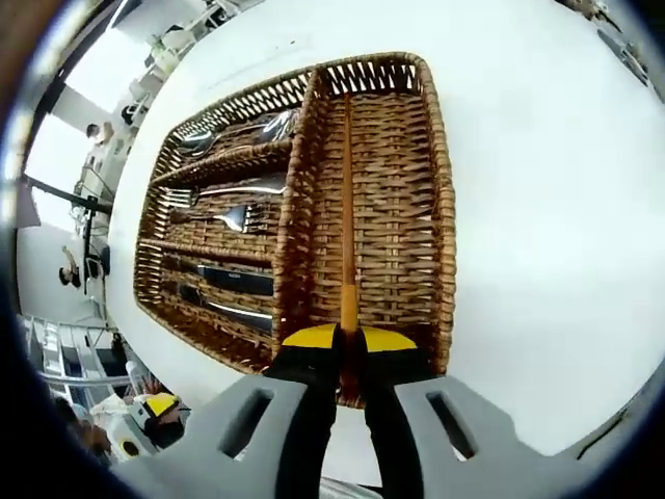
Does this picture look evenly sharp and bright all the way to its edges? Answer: No, the edges are dark and blurry.
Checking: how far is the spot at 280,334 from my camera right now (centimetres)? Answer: about 11.9 centimeters
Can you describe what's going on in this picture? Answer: A wide-angle camera looks down past a gripper at a woven cutlery tray on a white surface. Spoons, forks and knives are sorted into the smaller compartments, and a long, thin wooden utensil lies along the biggest one, with its end at the gripper's yellow-tipped fingers. People and furniture in a bright room show at the left, curved by the lens.
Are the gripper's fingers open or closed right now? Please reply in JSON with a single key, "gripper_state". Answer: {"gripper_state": "closed"}
